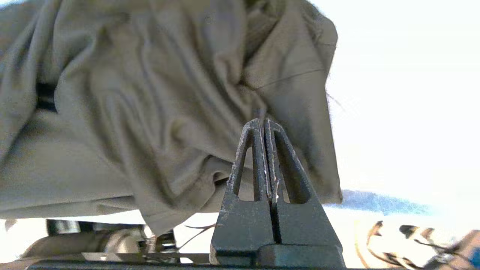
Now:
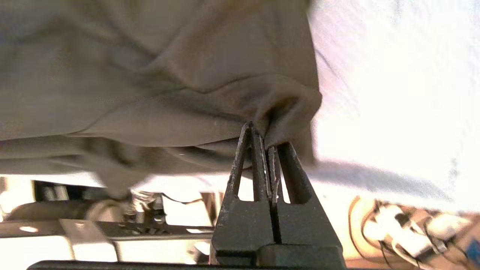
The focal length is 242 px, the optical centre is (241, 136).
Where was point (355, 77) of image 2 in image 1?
[366, 115]
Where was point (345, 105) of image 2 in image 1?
[359, 139]
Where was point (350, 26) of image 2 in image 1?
[360, 73]
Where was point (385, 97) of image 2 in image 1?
[393, 131]
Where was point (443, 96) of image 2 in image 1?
[443, 129]
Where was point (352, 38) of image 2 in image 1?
[362, 83]
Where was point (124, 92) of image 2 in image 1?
[166, 140]
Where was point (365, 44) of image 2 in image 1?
[374, 88]
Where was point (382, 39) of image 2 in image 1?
[388, 83]
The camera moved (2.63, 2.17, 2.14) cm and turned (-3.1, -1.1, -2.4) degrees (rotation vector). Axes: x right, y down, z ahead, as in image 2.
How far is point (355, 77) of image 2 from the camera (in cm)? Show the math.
Same point in image 1: (366, 115)
Lens distortion: small
Corrected for the turn = (366, 115) rotated by (3.1, 1.1, 2.4) degrees = (374, 107)
Shift in y = 107 - 77 = 30 px
Pixels from centre = 107 - 136 = -29 px
Depth = (focal length * move down - pixels from centre * move ahead) / shift = (242 * 2.17 - (-29) * 2.14) / 30 = (525.14 - (-62.06)) / 30 = 587.2 / 30 = 19.6 cm
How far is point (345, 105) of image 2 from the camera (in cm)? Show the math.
Same point in image 1: (359, 139)
Lens distortion: small
Corrected for the turn = (359, 139) rotated by (3.1, 1.1, 2.4) degrees = (365, 131)
Shift in y = 131 - 105 = 26 px
Pixels from centre = 131 - 136 = -5 px
Depth = (focal length * move down - pixels from centre * move ahead) / shift = (242 * 2.17 - (-5) * 2.14) / 26 = (525.14 - (-10.7)) / 26 = 535.84 / 26 = 20.6 cm
